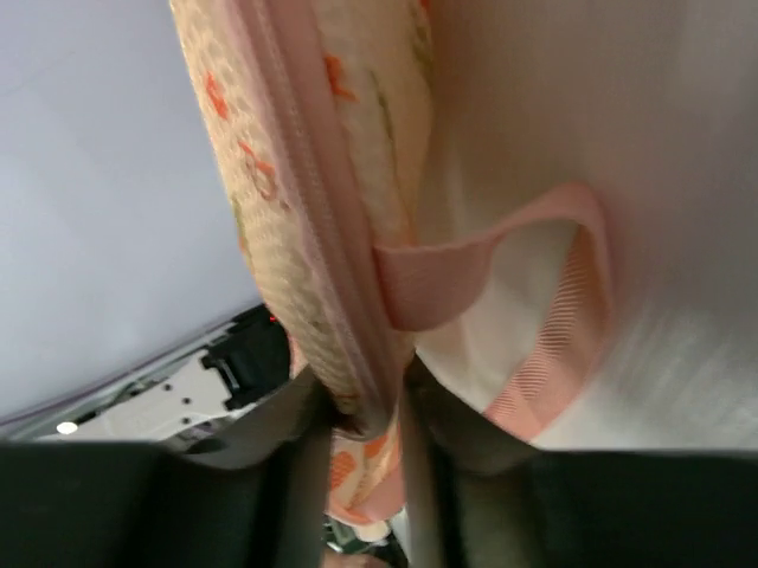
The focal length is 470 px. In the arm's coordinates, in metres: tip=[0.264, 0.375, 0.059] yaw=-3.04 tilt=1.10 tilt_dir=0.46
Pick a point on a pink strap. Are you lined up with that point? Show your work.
Pink strap: at (430, 283)
Where the gripper would land if lowered straight down: (486, 288)
Error right in the picture: about 0.004 m
Error up in the picture: about 0.052 m
Picture right, in the arm's axes = (cos(yaw), sin(yaw)) = (cos(-3.04), sin(-3.04)) = (-0.995, -0.101)
Picture up, in the arm's axes = (-sin(yaw), cos(yaw)) = (0.101, -0.995)
Move = error right * picture right + error up * picture up = 0.004 * (-0.995, -0.101) + 0.052 * (0.101, -0.995) = (0.001, -0.052) m
Goal = tip + move = (0.264, 0.375) + (0.001, -0.052) = (0.265, 0.323) m
Length of the move = sqrt(0.001^2 + (-0.052)^2) = 0.052 m
Lined up (within 0.02 m)? 0.052 >= 0.02, so no
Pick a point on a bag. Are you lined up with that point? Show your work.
Bag: at (380, 255)
Where the gripper would land if lowered straight down: (486, 288)
Error right in the picture: about -0.004 m
Error up in the picture: about 0.057 m
Picture right, in the arm's axes = (cos(yaw), sin(yaw)) = (cos(-3.04), sin(-3.04)) = (-0.995, -0.101)
Picture up, in the arm's axes = (-sin(yaw), cos(yaw)) = (0.101, -0.995)
Move = error right * picture right + error up * picture up = -0.004 * (-0.995, -0.101) + 0.057 * (0.101, -0.995) = (0.010, -0.056) m
Goal = tip + move = (0.264, 0.375) + (0.010, -0.056) = (0.274, 0.319) m
Length of the move = sqrt(0.010^2 + (-0.056)^2) = 0.057 m
Lined up (within 0.02 m)? 0.057 >= 0.02, so no
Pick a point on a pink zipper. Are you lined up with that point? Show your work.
Pink zipper: at (282, 52)
Where the gripper would land if lowered straight down: (486, 288)
Error right in the picture: about -0.032 m
Error up in the picture: about 0.089 m
Picture right, in the arm's axes = (cos(yaw), sin(yaw)) = (cos(-3.04), sin(-3.04)) = (-0.995, -0.101)
Picture up, in the arm's axes = (-sin(yaw), cos(yaw)) = (0.101, -0.995)
Move = error right * picture right + error up * picture up = -0.032 * (-0.995, -0.101) + 0.089 * (0.101, -0.995) = (0.041, -0.085) m
Goal = tip + move = (0.264, 0.375) + (0.041, -0.085) = (0.305, 0.290) m
Length of the move = sqrt(0.041^2 + (-0.085)^2) = 0.094 m
Lined up (within 0.02 m)? 0.094 >= 0.02, so no
